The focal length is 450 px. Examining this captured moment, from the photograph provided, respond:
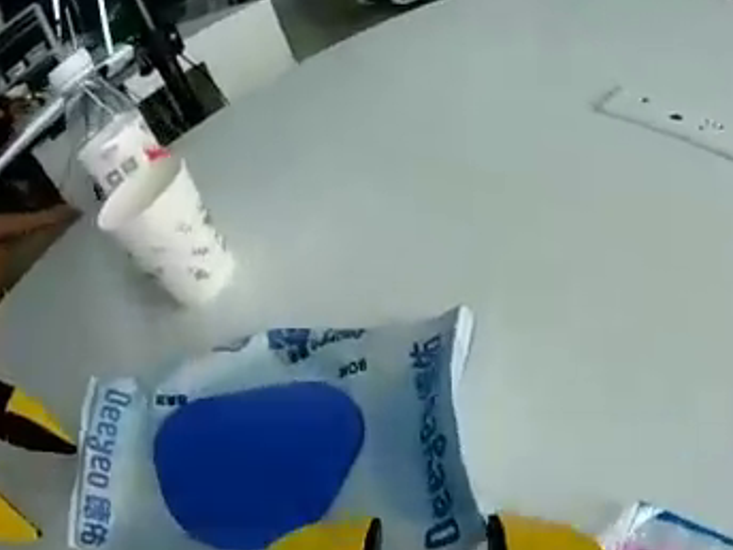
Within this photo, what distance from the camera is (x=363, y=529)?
102mm

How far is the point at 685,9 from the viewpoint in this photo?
446mm

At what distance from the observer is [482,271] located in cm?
21.9

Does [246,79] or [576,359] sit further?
[246,79]

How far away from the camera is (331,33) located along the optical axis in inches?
137.94

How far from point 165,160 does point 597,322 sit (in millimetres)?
261

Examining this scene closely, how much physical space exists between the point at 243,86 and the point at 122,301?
1.748m

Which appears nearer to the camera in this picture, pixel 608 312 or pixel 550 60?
pixel 608 312

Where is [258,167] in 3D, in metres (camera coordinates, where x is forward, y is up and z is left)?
(0.385, 0.096, 0.096)

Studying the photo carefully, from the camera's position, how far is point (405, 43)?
52.7 cm

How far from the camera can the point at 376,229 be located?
0.269 m

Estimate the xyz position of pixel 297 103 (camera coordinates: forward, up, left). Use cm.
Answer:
(47.6, 19.2, 8.0)

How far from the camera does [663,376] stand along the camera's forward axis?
0.150m

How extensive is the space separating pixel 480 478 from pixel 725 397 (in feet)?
0.348

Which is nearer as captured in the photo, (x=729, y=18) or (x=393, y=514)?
(x=393, y=514)

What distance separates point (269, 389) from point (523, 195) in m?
0.176

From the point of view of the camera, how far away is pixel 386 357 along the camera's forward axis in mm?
190
